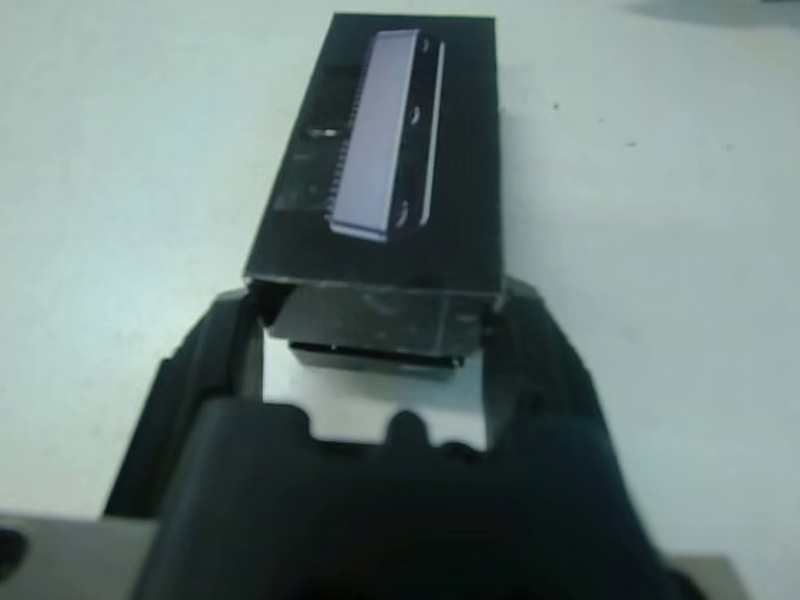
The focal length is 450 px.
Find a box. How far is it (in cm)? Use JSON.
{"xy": [374, 267], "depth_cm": 9.6}
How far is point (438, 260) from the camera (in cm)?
9.6
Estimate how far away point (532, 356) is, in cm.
8.1
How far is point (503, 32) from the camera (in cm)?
19.6
